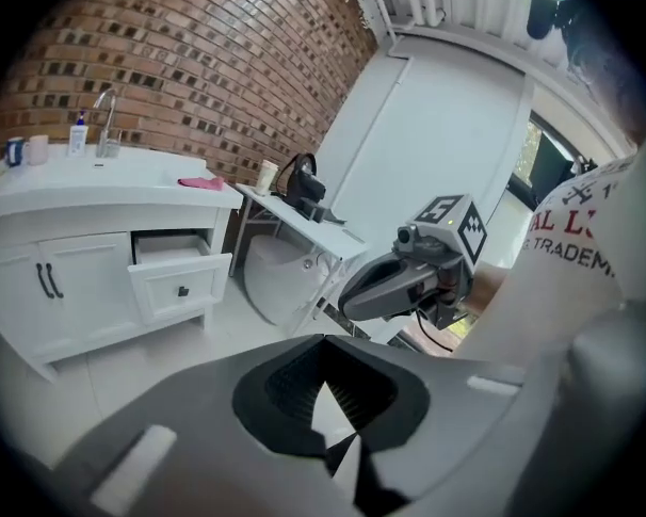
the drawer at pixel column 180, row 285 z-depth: 55.9 centimetres
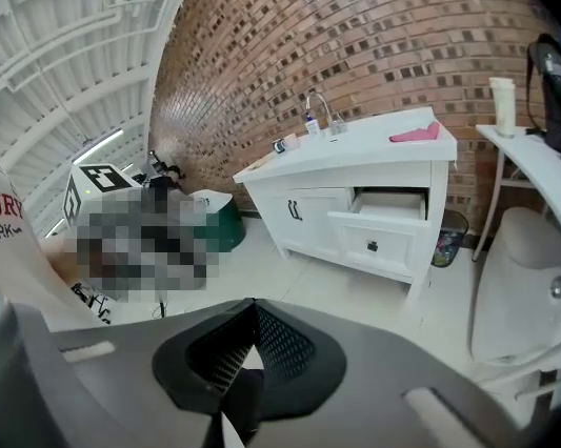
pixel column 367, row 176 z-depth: 56.9 centimetres
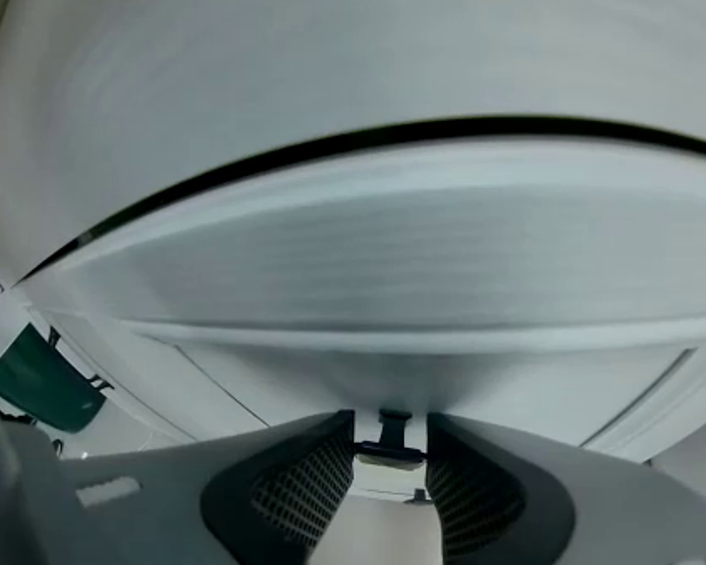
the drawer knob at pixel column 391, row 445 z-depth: 10.2 centimetres
